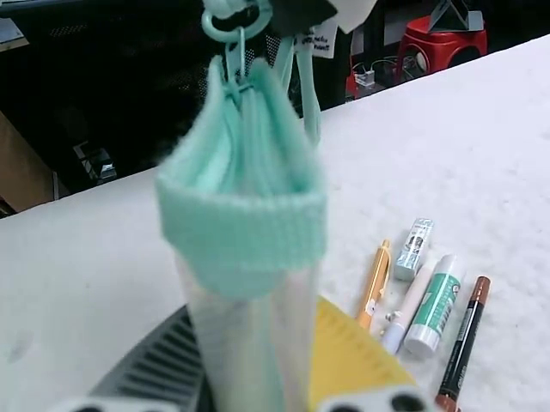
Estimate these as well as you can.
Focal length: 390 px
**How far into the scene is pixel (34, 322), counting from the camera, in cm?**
I'd estimate 32.9 centimetres.

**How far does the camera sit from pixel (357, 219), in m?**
I'd estimate 0.364 metres.

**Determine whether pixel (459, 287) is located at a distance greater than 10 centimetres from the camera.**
Yes.

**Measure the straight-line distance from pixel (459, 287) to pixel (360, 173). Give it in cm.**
Straight line: 17.0 centimetres.

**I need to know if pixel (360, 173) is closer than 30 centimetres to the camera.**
No.

